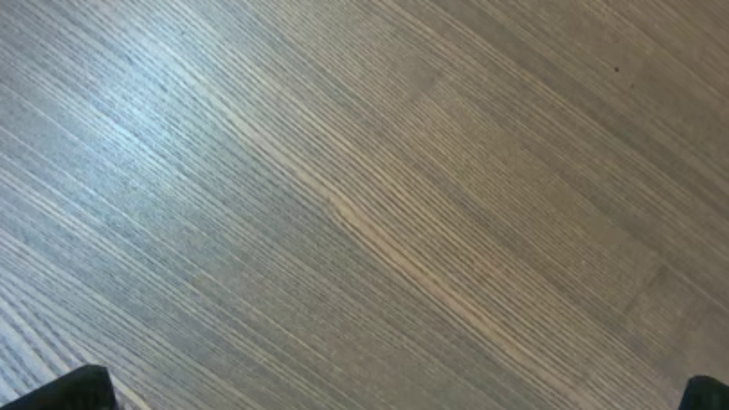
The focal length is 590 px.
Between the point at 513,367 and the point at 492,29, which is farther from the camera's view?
the point at 492,29

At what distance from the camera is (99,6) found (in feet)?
0.989

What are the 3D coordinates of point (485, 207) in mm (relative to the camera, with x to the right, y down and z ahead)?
(65, 1, 310)

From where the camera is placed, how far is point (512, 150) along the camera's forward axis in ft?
1.036

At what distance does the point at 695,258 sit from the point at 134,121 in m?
0.311

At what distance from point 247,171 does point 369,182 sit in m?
0.062

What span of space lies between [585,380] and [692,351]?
0.066m

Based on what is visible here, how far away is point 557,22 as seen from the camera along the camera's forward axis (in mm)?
330

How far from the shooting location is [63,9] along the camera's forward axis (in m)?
0.299

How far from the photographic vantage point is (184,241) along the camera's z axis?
0.951ft

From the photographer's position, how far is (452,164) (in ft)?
1.021

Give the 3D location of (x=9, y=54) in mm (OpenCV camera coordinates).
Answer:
(-172, -73, 293)

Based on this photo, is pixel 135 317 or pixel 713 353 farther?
pixel 713 353

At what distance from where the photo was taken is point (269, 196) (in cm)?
29.8

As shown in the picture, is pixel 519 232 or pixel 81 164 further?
pixel 519 232

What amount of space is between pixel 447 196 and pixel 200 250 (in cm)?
12.7

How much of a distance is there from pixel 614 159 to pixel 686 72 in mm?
75

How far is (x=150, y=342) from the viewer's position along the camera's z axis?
28.2cm

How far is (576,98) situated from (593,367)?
0.491 ft

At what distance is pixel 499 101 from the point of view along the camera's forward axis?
319 millimetres

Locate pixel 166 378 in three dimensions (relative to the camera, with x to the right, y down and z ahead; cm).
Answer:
(-9.2, 8.1, 28.1)
